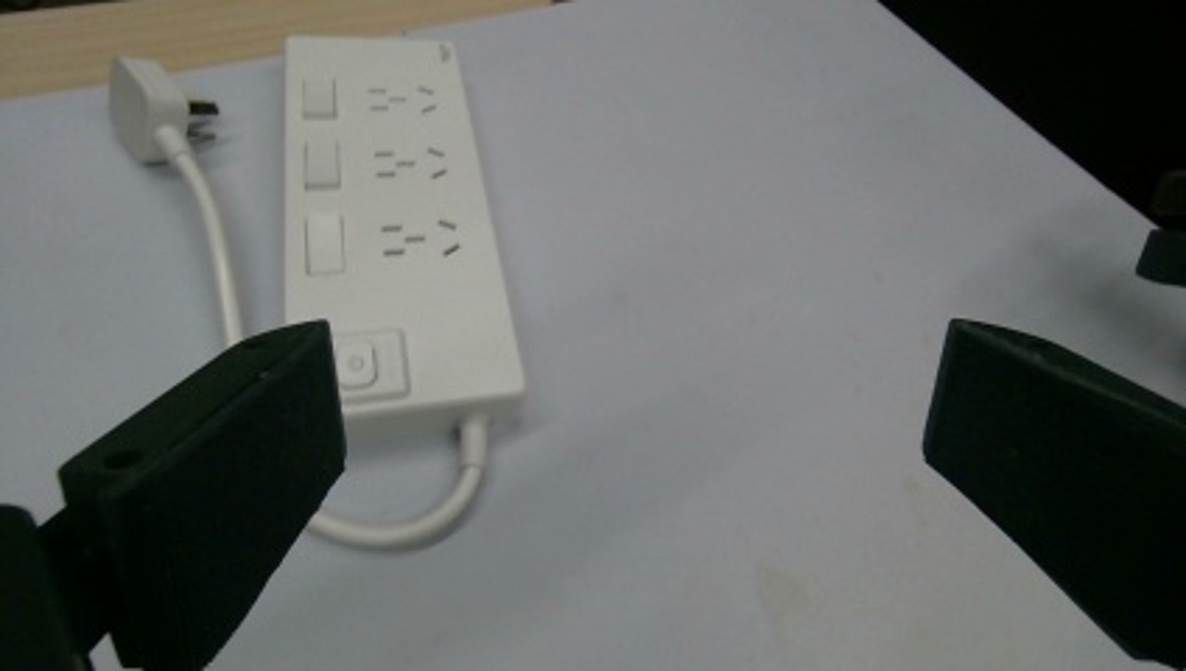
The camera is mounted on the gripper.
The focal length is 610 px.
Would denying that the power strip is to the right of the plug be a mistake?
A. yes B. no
A.
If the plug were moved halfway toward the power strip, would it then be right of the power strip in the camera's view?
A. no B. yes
A.
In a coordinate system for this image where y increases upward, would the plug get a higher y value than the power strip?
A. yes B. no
A.
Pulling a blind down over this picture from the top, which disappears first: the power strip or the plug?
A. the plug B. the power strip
A.
